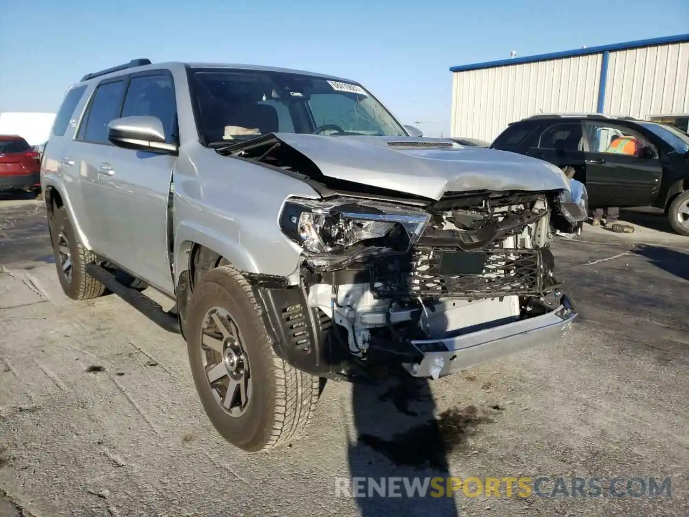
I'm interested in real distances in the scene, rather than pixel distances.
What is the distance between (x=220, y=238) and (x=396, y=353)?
101 centimetres

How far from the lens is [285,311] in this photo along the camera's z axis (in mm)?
2338

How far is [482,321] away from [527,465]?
0.74 metres

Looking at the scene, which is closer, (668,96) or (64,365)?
(64,365)

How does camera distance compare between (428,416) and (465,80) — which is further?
(465,80)

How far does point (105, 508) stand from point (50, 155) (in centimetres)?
408

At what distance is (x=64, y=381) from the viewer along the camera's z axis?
3.58 metres

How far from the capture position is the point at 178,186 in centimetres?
305

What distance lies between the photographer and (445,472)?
2600mm

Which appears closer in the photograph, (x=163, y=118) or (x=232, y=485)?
(x=232, y=485)

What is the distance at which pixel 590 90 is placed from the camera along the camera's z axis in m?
15.8

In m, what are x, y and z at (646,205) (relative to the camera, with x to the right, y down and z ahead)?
(5.13, -0.89, 9.15)

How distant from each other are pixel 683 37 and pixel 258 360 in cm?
1527

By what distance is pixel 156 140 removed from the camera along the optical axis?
3031mm

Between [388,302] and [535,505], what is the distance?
1098mm

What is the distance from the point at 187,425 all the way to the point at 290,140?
66.2 inches

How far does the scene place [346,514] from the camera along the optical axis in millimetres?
2328

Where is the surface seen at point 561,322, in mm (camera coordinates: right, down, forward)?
(1148, 338, 2852)

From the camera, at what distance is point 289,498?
7.94ft

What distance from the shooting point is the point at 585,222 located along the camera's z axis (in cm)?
1028

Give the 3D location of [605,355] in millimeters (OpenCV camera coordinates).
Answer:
(1927, 714, 3977)

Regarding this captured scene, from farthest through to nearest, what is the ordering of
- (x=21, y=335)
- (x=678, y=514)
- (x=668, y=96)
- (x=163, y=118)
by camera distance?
(x=668, y=96) → (x=21, y=335) → (x=163, y=118) → (x=678, y=514)

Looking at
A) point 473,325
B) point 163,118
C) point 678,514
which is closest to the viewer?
point 678,514
